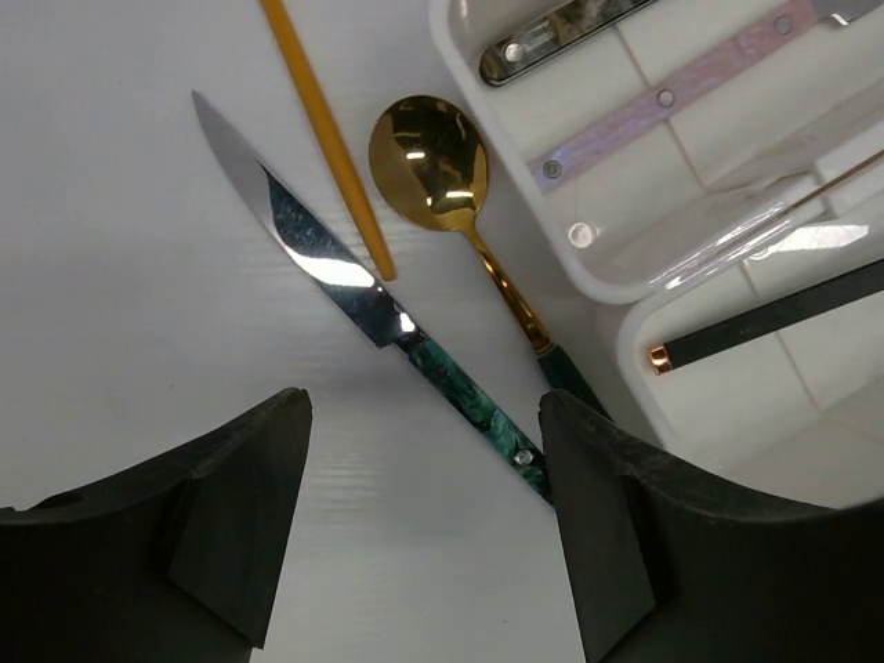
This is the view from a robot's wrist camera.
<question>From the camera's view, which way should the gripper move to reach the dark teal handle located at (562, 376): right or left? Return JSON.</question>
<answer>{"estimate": "right"}</answer>
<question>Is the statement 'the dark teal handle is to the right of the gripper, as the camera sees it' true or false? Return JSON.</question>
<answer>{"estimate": "true"}</answer>
